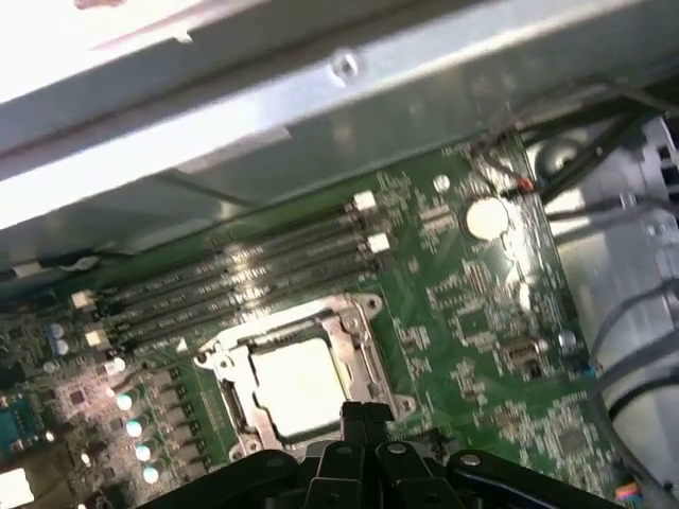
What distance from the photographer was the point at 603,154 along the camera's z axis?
21.4 centimetres

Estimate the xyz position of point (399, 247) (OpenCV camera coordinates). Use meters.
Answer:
(0.032, -0.007, 0.216)

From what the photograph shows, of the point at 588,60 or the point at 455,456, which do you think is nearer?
the point at 455,456

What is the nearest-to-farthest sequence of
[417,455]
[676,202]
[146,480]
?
[417,455]
[676,202]
[146,480]

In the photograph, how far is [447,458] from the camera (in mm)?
215

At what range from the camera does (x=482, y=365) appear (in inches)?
8.56

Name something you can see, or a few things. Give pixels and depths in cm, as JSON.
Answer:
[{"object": "bare metal case wall", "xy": [318, 106], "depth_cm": 6.5}, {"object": "cpu", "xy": [296, 384], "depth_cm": 21.5}, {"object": "motherboard", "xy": [477, 308], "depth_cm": 21.6}]

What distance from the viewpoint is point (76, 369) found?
0.751 feet

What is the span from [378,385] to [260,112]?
0.583 feet

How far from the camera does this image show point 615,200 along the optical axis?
22.2 cm

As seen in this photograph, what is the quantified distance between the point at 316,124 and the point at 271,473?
0.297 feet

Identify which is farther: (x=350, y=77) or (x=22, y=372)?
(x=22, y=372)

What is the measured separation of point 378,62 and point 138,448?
232mm

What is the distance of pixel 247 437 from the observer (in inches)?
8.71

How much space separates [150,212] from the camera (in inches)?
6.07

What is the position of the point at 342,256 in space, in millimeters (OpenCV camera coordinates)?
(2, -2, 216)

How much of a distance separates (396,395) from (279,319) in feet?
0.238

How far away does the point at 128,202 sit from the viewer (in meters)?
0.131
